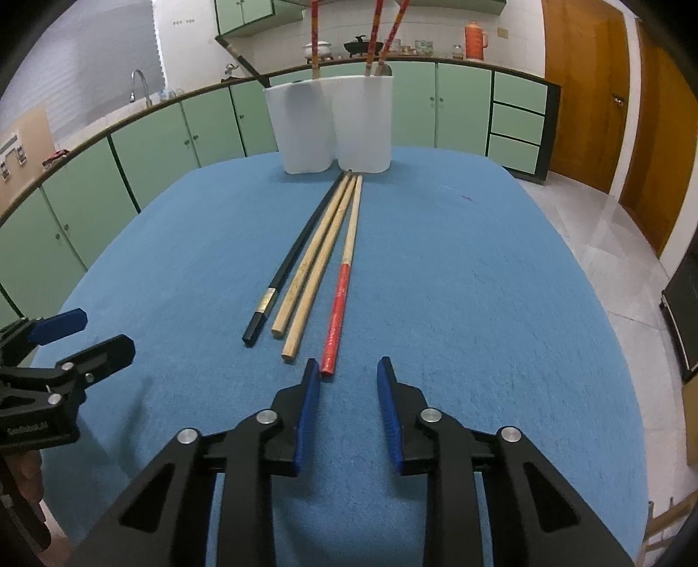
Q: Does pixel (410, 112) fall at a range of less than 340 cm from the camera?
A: Yes.
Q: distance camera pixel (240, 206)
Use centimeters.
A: Roughly 26.7 cm.
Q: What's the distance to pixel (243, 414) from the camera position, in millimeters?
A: Roughly 114 mm.
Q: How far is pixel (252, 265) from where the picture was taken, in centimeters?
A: Roughly 19.1 cm.
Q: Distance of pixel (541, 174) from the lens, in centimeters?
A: Roughly 134.8 cm.
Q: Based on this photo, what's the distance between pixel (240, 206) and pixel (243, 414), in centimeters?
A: Roughly 22.9 cm.
